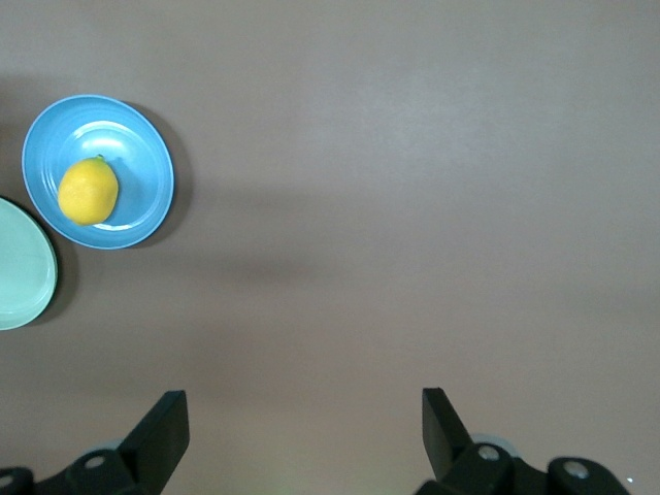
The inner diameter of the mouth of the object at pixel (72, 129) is 18.8 cm.
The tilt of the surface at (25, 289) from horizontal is 5 deg.
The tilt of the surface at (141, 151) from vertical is 87 deg.
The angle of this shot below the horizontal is 77 deg.
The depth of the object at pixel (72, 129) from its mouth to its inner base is 1.5 cm.
